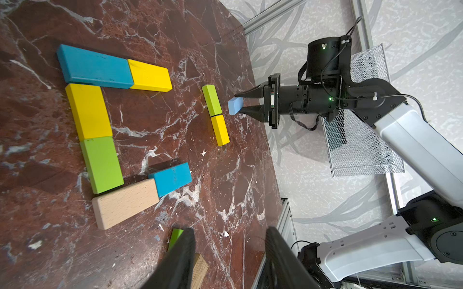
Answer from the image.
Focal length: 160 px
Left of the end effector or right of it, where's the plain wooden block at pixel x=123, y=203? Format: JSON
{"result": "left"}
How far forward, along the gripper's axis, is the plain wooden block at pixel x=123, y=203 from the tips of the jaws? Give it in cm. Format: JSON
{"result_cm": 6.1}
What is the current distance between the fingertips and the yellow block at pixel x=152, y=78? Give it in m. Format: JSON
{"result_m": 0.214}
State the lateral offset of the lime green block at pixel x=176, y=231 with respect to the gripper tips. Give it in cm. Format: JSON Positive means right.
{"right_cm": -7.5}
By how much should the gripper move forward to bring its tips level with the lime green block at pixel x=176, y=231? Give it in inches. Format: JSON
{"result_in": 3.4}
